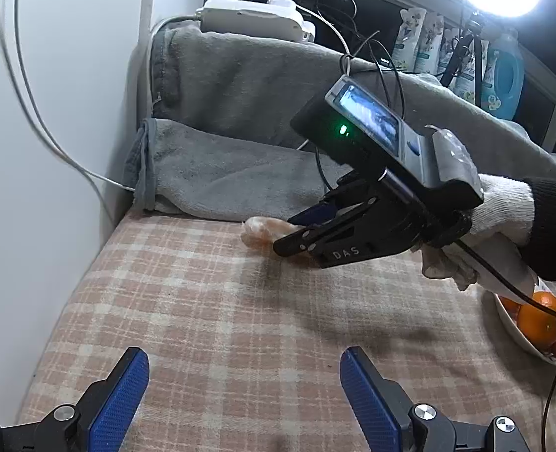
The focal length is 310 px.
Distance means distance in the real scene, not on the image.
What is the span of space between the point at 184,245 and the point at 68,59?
20.4cm

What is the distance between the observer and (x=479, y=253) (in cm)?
19.3

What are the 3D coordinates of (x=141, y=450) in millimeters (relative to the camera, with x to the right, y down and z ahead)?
(-75, 125, 124)

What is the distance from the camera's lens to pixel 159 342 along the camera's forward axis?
192mm

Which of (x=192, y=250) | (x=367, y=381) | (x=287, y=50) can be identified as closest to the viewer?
(x=367, y=381)

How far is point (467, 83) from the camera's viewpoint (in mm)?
655

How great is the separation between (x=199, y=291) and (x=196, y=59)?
253mm

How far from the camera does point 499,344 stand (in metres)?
0.254

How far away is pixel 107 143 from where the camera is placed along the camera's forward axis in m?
0.267

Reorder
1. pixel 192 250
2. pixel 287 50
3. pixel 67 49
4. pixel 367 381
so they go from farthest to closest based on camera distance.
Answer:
1. pixel 287 50
2. pixel 192 250
3. pixel 67 49
4. pixel 367 381

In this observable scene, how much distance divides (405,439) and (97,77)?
0.318 metres

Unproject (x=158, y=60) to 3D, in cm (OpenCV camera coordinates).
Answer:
(-12.6, -19.2, 28.9)

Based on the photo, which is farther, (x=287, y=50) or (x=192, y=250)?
(x=287, y=50)

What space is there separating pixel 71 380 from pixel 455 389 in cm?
29.8

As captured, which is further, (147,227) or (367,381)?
(147,227)

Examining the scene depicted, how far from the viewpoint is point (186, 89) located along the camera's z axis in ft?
1.041

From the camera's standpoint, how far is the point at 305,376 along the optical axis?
192 millimetres

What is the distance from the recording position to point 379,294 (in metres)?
0.282

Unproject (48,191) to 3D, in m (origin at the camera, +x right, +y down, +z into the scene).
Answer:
(-0.166, -0.032, 0.177)

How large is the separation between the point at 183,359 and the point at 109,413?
0.414 feet

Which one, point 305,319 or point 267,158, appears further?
point 267,158

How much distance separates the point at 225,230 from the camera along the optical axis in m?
0.317

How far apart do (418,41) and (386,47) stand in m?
0.101
